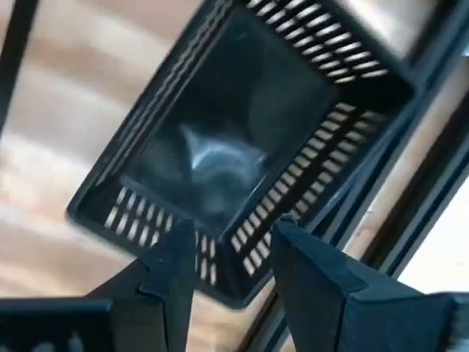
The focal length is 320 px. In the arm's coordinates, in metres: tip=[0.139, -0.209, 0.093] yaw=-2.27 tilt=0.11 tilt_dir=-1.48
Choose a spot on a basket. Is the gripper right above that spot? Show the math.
Basket: at (248, 147)
Going straight down, the gripper lands at: (208, 161)
Gap right in the image ≈ 0.027 m
Gap up in the image ≈ 0.008 m
Image right, in the arm's axes = (cos(yaw), sin(yaw)) = (cos(-2.27), sin(-2.27)) = (-0.644, -0.765)
Image up, in the arm's axes = (-sin(yaw), cos(yaw)) = (0.765, -0.644)
Move = gap right × image right + gap up × image up = 0.027 × (-0.644, -0.765) + 0.008 × (0.765, -0.644) = (-0.011, -0.026) m
Goal = tip + move = (0.139, -0.209) + (-0.011, -0.026) = (0.128, -0.235) m
Distance to move = √((-0.011)² + (-0.026)²) = 0.028 m
Lined up (within 0.02 m)? 0.028 ≥ 0.02, so no
